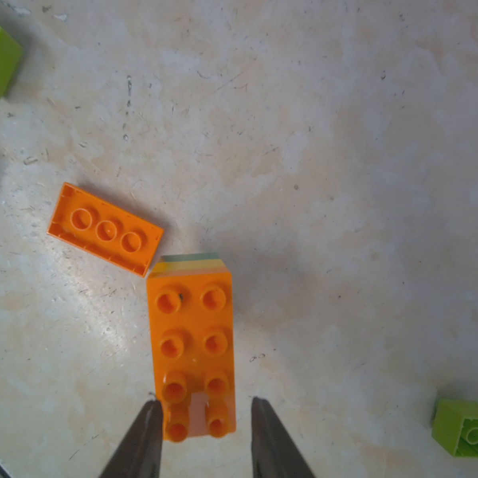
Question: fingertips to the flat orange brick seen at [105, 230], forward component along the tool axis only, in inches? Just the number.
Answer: 3.9

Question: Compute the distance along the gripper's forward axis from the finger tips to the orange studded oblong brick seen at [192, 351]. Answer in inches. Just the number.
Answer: 0.7

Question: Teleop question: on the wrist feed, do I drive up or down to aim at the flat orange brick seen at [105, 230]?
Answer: up

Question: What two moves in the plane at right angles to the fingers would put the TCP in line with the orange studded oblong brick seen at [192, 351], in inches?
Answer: left: 0.3, then up: 0.2

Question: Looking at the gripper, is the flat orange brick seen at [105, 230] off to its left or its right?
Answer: left

